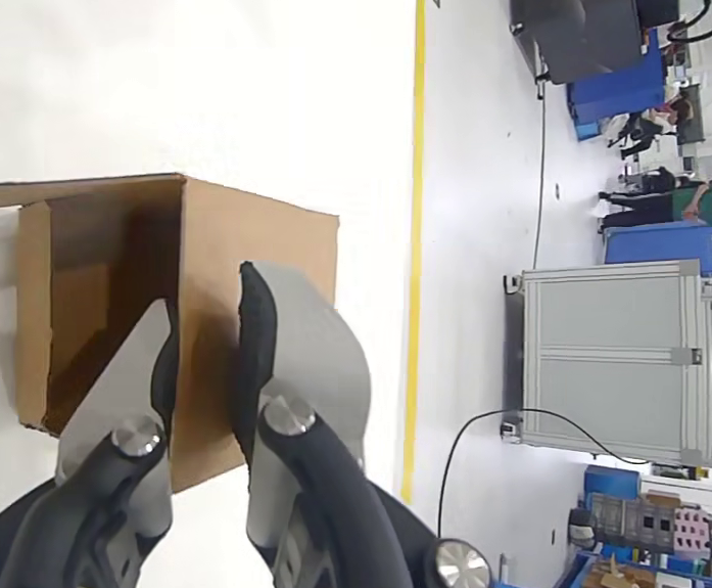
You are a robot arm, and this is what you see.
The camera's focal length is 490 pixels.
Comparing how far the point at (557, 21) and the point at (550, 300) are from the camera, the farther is the point at (557, 21).
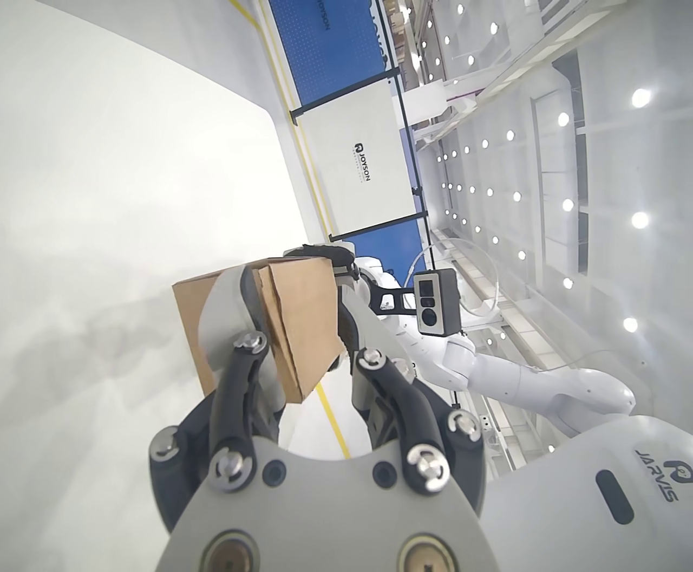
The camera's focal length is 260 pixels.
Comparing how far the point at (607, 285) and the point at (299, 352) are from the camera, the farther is the point at (607, 285).
